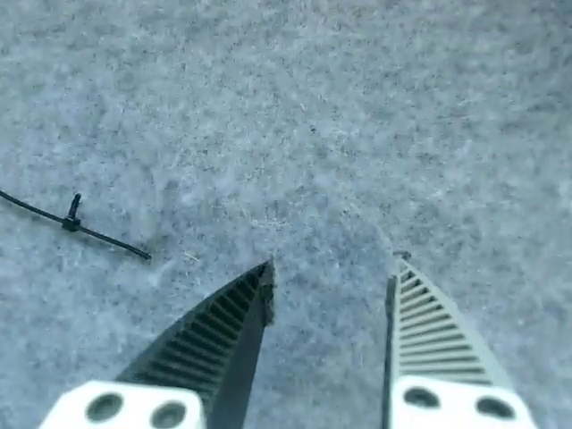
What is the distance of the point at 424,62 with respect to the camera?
0.475ft

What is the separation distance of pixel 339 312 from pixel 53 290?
0.11m

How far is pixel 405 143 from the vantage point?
141mm

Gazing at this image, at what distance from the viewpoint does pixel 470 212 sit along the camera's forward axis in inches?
5.27

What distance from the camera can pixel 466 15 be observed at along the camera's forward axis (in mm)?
146

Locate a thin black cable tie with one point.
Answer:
(76, 224)

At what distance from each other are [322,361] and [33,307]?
10.9 cm

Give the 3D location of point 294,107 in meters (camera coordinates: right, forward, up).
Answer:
(0.003, 0.149, 0.040)

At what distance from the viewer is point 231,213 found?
0.15 m

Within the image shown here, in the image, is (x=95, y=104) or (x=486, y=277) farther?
(x=95, y=104)

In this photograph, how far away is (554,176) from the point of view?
132 millimetres

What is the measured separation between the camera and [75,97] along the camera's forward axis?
16.4 cm

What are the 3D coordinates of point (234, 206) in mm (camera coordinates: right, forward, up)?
(-19, 146, 3)

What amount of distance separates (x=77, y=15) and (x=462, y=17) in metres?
0.15

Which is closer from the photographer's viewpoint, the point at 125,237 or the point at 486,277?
the point at 486,277

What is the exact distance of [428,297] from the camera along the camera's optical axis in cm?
10.7

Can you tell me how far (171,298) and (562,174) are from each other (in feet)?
0.45
